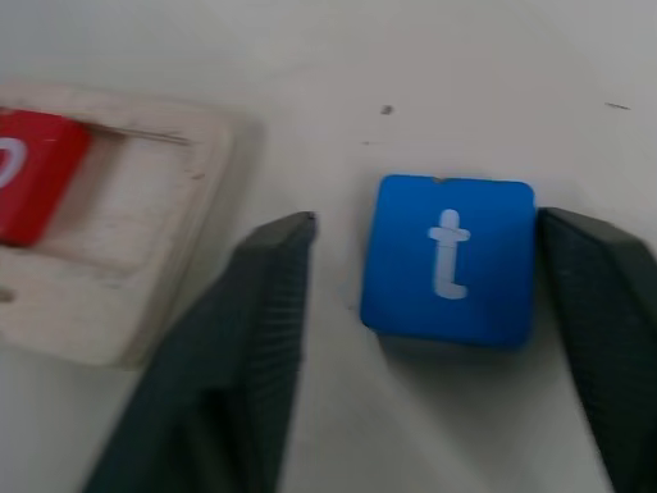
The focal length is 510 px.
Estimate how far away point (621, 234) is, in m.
0.082
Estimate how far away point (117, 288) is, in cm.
10.8
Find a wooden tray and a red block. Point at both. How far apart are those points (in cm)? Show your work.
Wooden tray: at (122, 238), depth ~ 11.9 cm
Red block: at (32, 173), depth ~ 12.1 cm
Gap across the image ~ 2.8 cm
Depth gap = 12.1 - 11.9 = 0.2 cm
Straight-line distance = sqrt(gap across the image**2 + depth gap**2) = sqrt(2.8**2 + 0.2**2) = 2.8 cm
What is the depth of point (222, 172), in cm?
13.2
